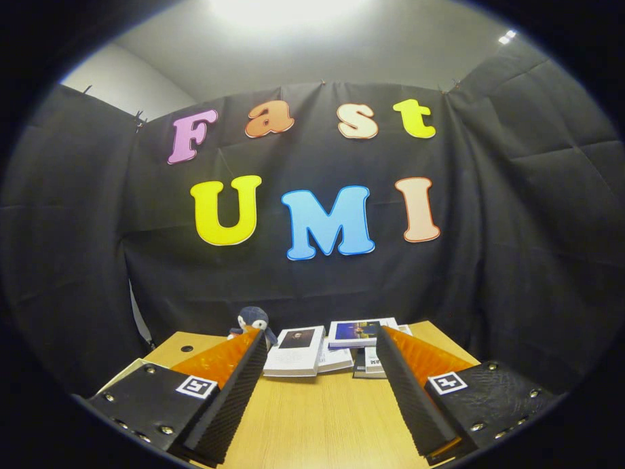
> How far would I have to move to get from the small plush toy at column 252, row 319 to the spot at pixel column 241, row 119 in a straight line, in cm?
99.1 centimeters
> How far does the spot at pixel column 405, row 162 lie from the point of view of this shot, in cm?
86.7 centimeters
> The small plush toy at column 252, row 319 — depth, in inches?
25.3 inches
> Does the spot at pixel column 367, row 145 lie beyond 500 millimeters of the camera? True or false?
true
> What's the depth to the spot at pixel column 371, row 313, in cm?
85.9 centimeters
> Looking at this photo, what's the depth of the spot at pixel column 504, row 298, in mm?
588 millimeters
